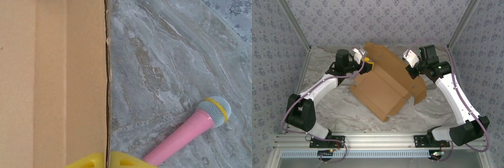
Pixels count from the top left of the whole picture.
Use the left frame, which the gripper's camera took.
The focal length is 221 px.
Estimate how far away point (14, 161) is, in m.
0.267
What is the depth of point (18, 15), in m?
0.292
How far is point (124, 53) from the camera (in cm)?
41.7
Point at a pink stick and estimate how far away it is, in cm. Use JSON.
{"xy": [179, 139], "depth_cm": 35.5}
